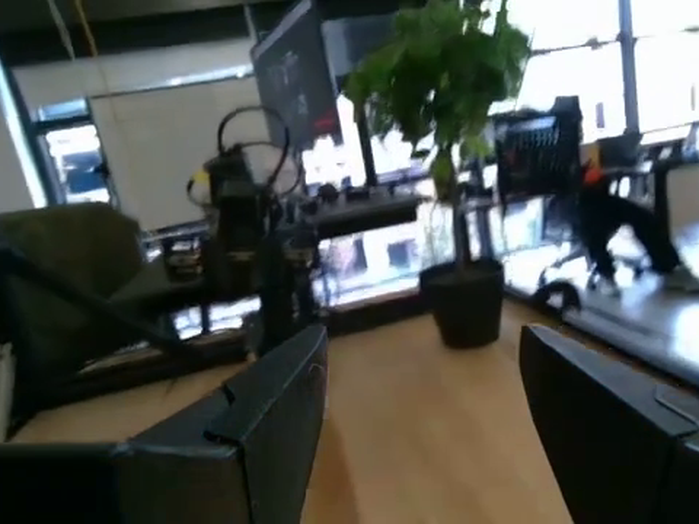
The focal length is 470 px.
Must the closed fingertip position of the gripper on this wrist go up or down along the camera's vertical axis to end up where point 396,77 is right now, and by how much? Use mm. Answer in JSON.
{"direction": "up", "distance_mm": 229}

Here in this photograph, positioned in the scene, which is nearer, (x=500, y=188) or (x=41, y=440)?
(x=41, y=440)

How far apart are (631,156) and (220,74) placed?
2.61m

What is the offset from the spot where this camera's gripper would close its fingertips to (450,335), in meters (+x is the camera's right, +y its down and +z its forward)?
(0.118, 0.080, 0.515)

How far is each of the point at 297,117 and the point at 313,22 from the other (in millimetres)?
274

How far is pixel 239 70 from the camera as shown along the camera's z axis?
3.19m

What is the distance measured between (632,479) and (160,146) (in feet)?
11.16

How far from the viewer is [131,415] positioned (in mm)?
633

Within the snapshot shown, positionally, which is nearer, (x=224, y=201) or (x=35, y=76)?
(x=224, y=201)

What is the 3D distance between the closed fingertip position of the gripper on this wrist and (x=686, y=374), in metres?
0.46

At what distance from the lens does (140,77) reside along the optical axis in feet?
10.16

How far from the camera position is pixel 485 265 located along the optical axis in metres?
0.66

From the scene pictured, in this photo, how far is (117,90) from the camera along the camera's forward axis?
3.08 m

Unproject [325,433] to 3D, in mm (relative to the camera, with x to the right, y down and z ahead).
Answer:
(-24, 180, 495)

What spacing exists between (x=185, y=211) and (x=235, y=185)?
2829mm

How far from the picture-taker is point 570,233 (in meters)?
3.47

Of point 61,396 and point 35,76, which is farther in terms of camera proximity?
point 35,76

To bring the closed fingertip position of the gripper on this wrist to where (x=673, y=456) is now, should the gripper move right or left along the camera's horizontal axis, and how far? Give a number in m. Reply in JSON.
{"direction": "right", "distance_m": 0.022}

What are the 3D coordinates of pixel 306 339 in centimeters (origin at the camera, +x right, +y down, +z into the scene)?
(-0.8, 1.6, 9.5)

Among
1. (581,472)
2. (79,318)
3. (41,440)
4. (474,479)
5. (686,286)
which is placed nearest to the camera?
(581,472)

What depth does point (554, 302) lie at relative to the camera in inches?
26.50

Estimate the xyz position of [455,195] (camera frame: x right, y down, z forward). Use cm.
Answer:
(14.4, -9.0, 63.0)

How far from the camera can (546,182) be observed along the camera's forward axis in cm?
242.4

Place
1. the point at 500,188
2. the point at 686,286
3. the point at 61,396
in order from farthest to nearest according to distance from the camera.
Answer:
the point at 686,286 → the point at 500,188 → the point at 61,396

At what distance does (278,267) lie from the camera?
0.60 m

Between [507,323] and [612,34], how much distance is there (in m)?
4.11

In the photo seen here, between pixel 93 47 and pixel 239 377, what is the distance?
3.58m
